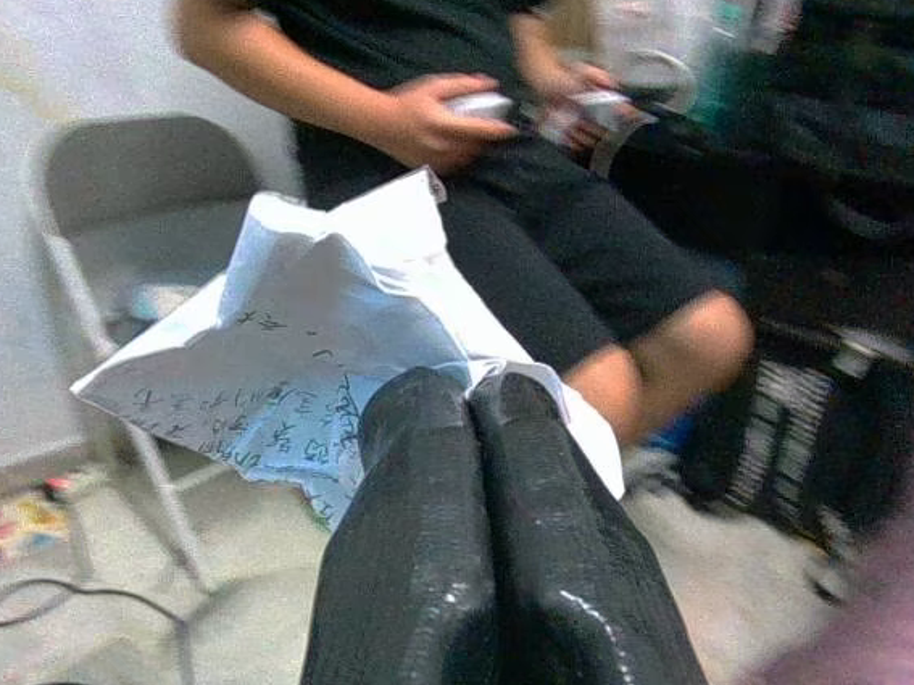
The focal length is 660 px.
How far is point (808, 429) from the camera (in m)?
1.029
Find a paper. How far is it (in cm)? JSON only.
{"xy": [331, 302], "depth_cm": 9.6}
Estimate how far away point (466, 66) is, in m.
0.797
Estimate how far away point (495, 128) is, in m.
0.717
